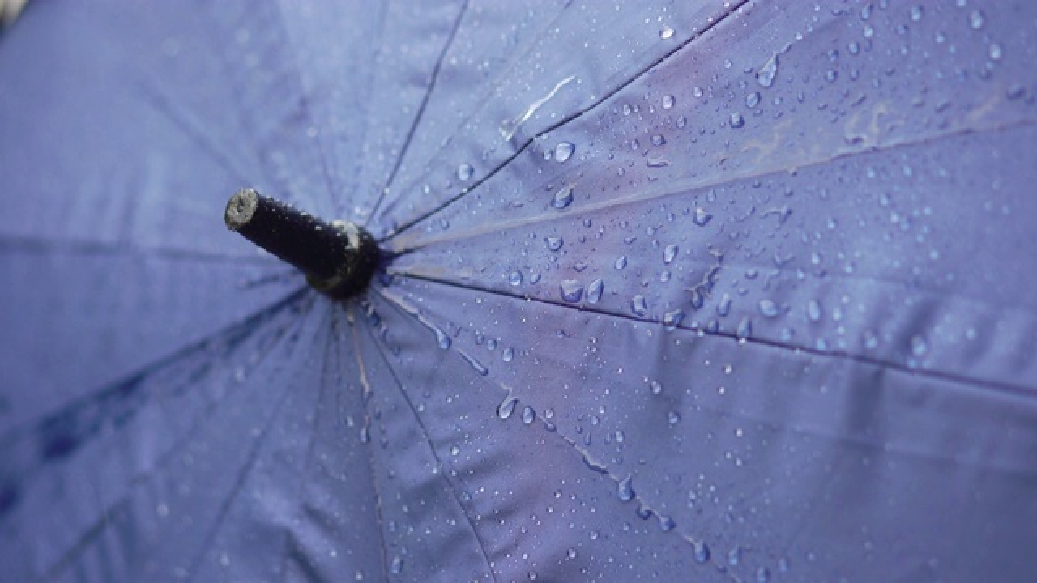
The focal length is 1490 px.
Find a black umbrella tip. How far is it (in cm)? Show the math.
Location: (307, 242)
Edge pixels: (227, 203), (373, 274)
Apparent size = sqrt((373 - 227)^2 + (274 - 203)^2) = 162 px
True size ≈ 5.0 cm
Distance from the camera = focal length * true size / apparent size = 1490 * 5.0 / 162 = 46.0 cm
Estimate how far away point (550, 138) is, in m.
0.449
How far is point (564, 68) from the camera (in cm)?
45.7
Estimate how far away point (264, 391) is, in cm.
50.8
